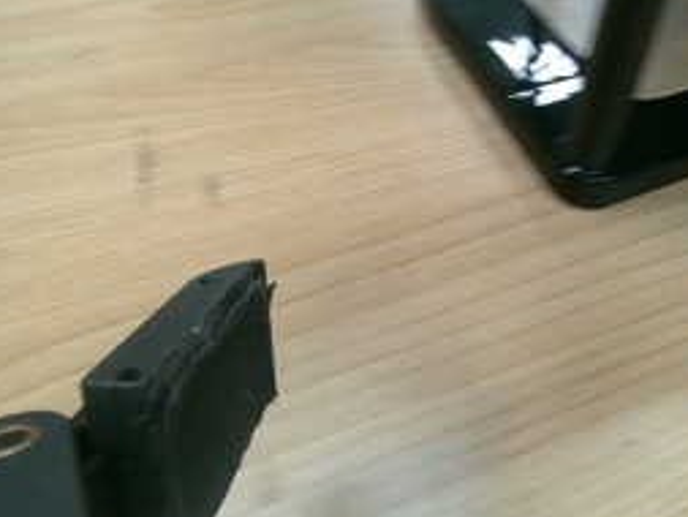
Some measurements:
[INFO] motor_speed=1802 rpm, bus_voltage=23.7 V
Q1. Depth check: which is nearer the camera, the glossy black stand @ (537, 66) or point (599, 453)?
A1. Point (599, 453)

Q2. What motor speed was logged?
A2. The logged motor speed was 1802 rpm.

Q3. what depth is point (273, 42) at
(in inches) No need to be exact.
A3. Approx. 10 in

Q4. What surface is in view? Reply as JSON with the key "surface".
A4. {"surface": "light wood-grain tabletop"}

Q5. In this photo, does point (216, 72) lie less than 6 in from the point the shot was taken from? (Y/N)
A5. N

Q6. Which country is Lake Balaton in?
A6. Lake Balaton is in Hungary.

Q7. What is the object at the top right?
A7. A glossy black stand or frame

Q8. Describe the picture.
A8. A black gripper finger with a worn pad reaches over a light wood-grain surface, with part of a glossy black stand at the top right.

